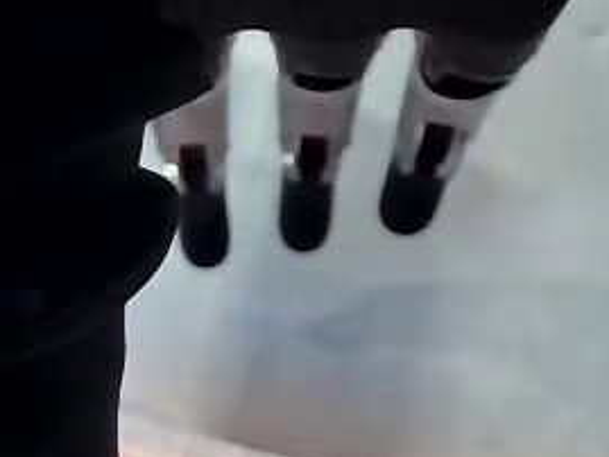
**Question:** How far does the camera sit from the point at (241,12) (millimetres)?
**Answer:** 79 millimetres

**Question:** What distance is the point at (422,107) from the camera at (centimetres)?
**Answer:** 15.0 centimetres

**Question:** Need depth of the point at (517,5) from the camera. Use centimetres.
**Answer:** 9.1 centimetres

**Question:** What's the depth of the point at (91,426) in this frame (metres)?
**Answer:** 0.067 metres

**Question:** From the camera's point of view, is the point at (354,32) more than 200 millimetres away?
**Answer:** no

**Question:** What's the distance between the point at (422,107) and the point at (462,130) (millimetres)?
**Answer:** 14 millimetres

